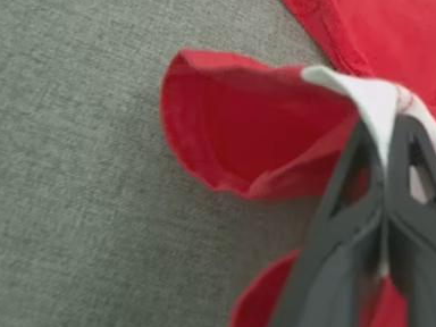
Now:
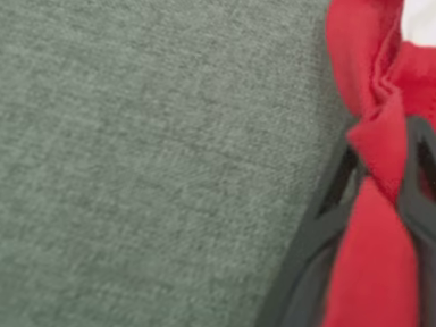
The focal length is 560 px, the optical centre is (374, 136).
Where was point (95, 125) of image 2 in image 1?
out of view
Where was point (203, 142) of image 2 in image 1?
out of view
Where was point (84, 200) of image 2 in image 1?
out of view
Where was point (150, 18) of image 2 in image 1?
out of view
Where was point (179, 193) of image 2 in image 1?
out of view
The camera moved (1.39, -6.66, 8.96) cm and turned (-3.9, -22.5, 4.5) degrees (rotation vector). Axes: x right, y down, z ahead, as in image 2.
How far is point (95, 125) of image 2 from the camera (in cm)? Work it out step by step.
Match in image 1: out of view, so can't triangulate
Depth ≈ 10.3 cm
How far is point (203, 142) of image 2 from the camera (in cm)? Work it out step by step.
Match in image 1: out of view, so can't triangulate
Depth ≈ 10.7 cm
